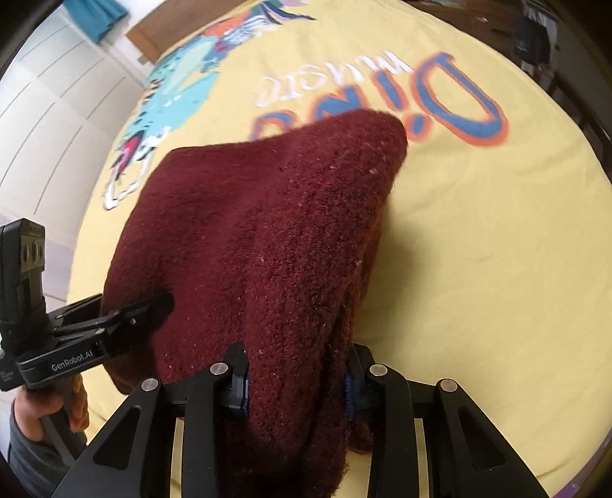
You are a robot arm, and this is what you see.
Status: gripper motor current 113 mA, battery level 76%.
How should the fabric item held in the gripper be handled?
Grip it firmly, without snagging the fibres.
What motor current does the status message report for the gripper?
113 mA.
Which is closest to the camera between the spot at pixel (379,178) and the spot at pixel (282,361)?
the spot at pixel (282,361)
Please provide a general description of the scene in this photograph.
A dark red cloth is held up by black grippers above a yellow printed sheet. The sheet bears a colourful cartoon figure and some lettering. A hand holding a second gripper device is visible on the left, beside a pale panelled surface.
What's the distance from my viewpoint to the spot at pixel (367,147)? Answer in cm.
around 10.7 centimeters
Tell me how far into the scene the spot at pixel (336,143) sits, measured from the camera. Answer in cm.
around 11.0 centimeters
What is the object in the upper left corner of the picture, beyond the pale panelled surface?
It is a piece of blue fabric.
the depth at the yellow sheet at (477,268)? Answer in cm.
around 16.0 centimeters
